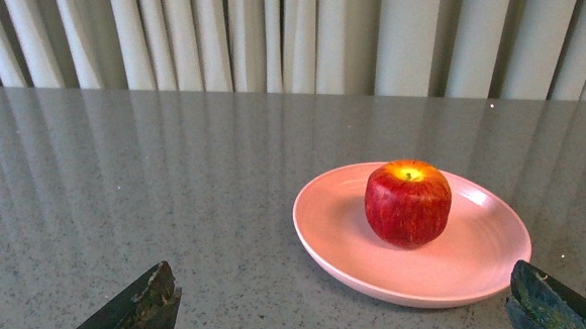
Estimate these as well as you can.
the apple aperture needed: 2.7 inches
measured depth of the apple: 12.2 inches
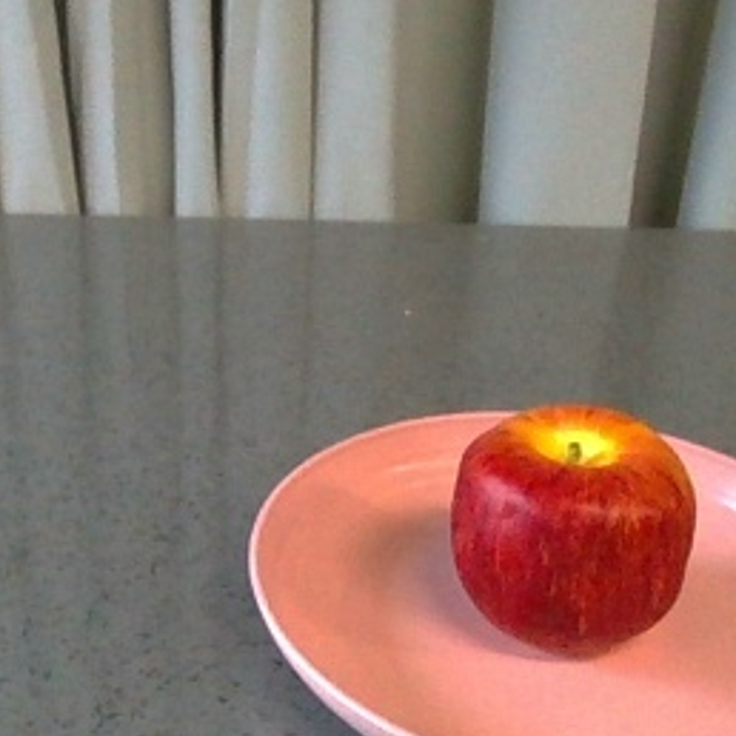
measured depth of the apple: 12.2 inches
